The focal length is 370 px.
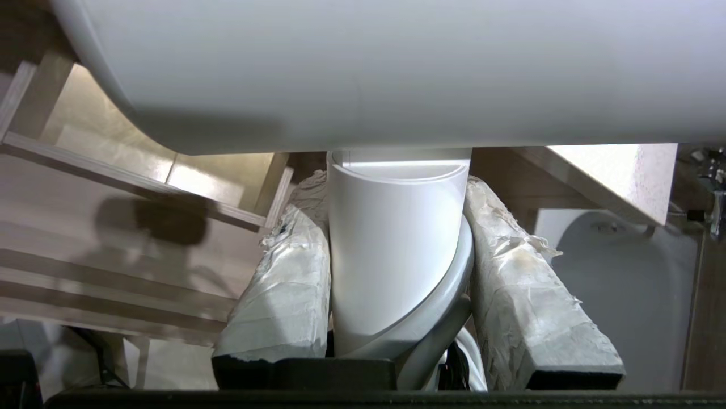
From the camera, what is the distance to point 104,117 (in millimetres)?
639

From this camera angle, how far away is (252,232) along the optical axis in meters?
0.74

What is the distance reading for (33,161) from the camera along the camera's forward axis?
1.900 feet

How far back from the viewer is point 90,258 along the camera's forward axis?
57.8 centimetres

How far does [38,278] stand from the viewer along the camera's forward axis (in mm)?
501

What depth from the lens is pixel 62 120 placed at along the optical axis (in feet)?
2.01

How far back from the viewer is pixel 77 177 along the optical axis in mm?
617

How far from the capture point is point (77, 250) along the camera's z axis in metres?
0.59
